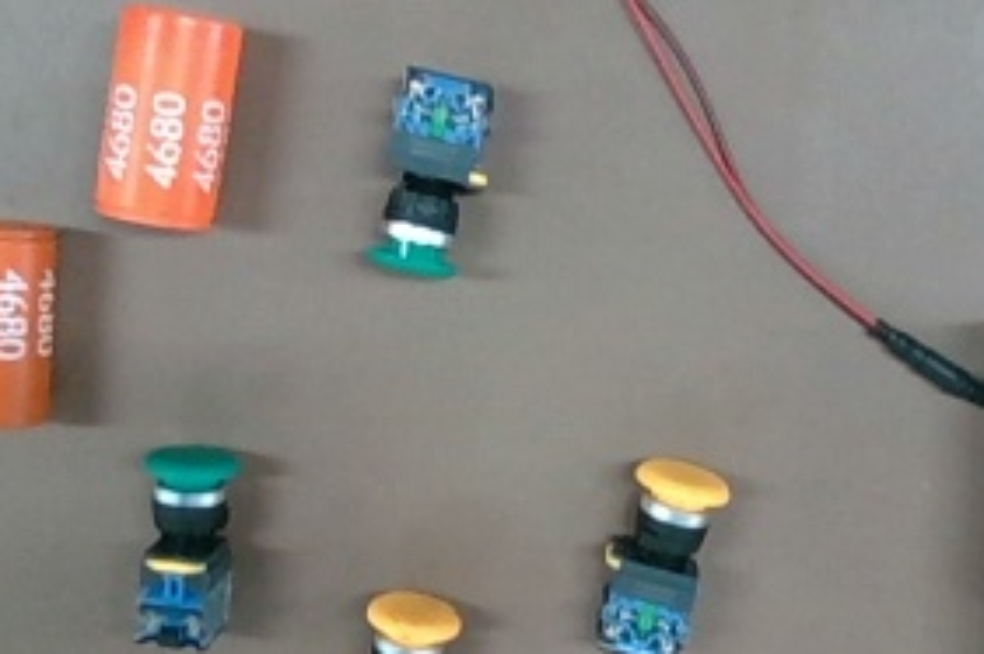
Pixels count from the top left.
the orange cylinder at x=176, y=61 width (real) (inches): 2
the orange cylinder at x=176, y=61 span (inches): 3
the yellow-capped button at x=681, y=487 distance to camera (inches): 21
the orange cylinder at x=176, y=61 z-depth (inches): 20
